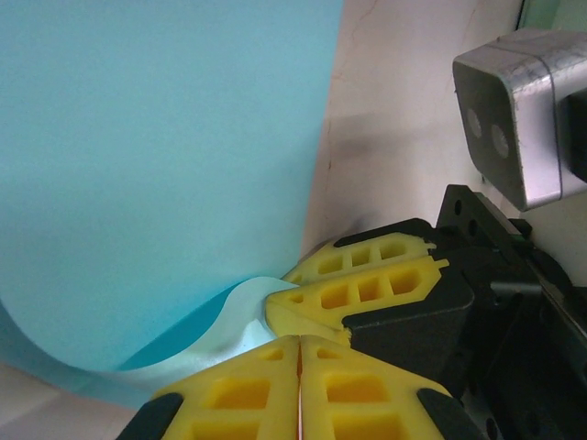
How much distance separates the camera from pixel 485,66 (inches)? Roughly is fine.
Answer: The camera is 4 inches from pixel 485,66.
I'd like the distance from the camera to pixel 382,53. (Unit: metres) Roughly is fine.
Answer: Roughly 0.16 metres.
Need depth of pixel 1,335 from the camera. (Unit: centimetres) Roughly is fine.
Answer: Its depth is about 7 centimetres.
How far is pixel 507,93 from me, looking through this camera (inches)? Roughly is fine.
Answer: Around 3 inches.
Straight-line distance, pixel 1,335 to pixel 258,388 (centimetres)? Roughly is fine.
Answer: Just about 5 centimetres.
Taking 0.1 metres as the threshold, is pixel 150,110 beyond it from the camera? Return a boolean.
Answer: false
